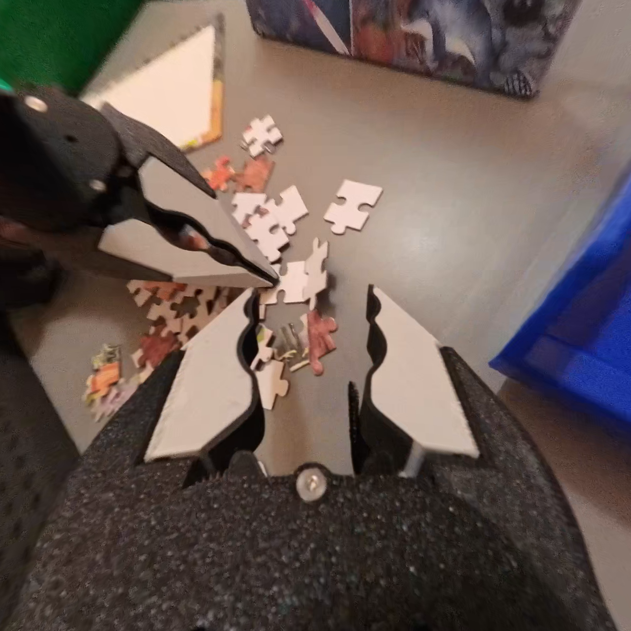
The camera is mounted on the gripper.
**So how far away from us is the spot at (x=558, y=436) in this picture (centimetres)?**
12.1 centimetres

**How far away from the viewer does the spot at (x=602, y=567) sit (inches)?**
4.2 inches

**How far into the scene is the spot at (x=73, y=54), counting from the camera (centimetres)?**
40.2 centimetres

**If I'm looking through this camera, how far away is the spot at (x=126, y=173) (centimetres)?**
15.0 centimetres

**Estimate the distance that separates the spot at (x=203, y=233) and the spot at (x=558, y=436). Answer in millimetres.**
221 millimetres

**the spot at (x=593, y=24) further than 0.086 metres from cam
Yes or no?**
Yes

